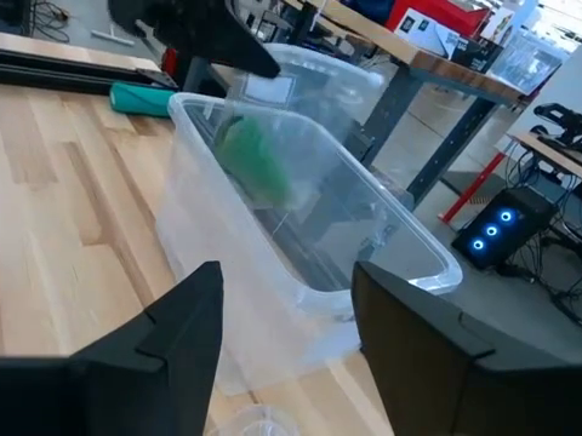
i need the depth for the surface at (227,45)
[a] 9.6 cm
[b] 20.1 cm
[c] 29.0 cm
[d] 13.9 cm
[c] 29.0 cm
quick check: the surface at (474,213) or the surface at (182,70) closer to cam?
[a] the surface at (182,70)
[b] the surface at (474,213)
[a] the surface at (182,70)
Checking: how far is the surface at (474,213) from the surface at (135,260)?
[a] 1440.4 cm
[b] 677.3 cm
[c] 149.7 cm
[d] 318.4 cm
[d] 318.4 cm
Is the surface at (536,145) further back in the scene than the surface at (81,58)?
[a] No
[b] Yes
[b] Yes
